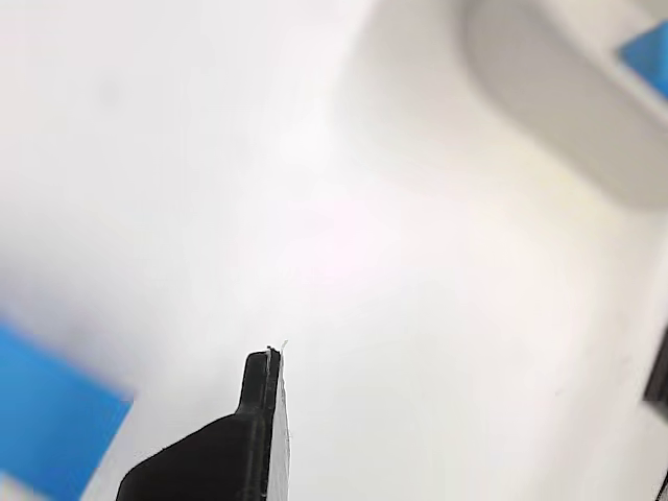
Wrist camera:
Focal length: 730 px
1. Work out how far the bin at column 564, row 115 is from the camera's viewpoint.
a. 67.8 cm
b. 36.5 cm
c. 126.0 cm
b
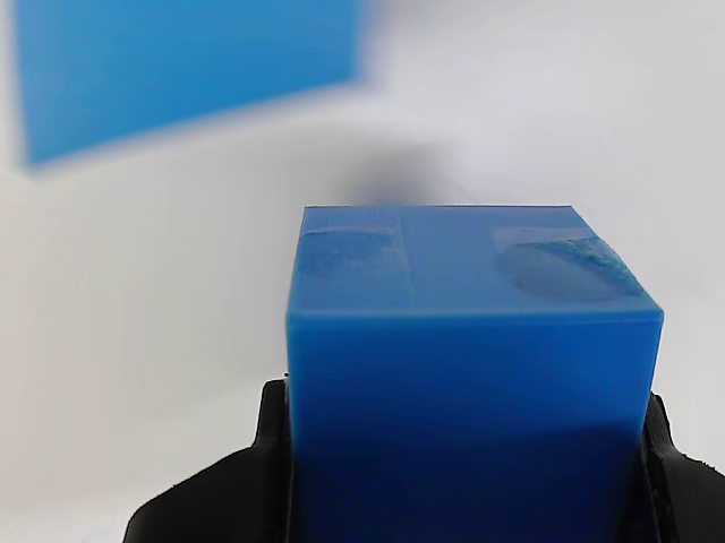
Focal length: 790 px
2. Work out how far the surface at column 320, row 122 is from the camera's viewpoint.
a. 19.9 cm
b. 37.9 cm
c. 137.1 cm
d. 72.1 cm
a
